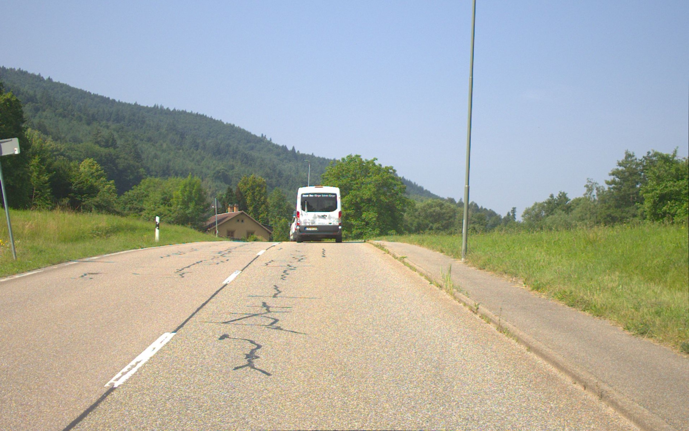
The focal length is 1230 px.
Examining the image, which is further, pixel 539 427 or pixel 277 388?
pixel 277 388

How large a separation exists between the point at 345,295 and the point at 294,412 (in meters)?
10.5

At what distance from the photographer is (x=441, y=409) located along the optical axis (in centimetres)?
894

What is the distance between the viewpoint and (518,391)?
9869 millimetres

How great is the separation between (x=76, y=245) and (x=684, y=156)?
1259 inches

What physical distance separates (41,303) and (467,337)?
651 centimetres

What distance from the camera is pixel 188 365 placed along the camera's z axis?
11.1 m

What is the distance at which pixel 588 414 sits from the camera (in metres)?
8.84

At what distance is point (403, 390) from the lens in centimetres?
985

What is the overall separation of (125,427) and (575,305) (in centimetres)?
1024

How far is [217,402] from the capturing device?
30.0 feet

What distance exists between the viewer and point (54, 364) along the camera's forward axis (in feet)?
36.1

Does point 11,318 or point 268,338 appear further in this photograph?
point 11,318

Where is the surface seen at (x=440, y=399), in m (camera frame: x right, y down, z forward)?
(0.75, 1.44, 9.42)

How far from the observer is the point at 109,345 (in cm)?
1249

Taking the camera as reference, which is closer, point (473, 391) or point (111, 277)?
point (473, 391)

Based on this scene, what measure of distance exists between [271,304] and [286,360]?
6131 millimetres

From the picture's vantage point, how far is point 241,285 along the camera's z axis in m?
21.3

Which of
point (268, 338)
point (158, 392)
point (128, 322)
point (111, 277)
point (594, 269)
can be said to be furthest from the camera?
point (111, 277)

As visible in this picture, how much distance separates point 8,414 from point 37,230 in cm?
2817

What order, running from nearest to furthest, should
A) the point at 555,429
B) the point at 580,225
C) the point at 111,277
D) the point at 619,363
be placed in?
1. the point at 555,429
2. the point at 619,363
3. the point at 111,277
4. the point at 580,225

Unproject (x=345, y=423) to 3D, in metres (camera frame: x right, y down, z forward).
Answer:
(0.02, 1.44, 8.36)

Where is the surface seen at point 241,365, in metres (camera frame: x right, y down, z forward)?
(-0.92, 1.40, 11.20)
